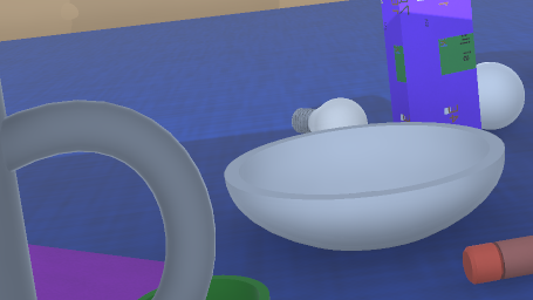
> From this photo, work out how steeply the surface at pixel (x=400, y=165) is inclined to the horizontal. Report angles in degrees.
44 deg
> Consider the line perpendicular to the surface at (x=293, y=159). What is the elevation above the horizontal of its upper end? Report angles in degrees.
23 deg
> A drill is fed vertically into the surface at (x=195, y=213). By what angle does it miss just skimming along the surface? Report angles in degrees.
2 deg
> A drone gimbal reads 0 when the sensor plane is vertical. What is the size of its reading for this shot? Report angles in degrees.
14 deg
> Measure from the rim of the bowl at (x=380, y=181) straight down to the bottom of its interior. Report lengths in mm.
21mm
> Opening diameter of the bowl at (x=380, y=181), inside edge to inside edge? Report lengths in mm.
84mm
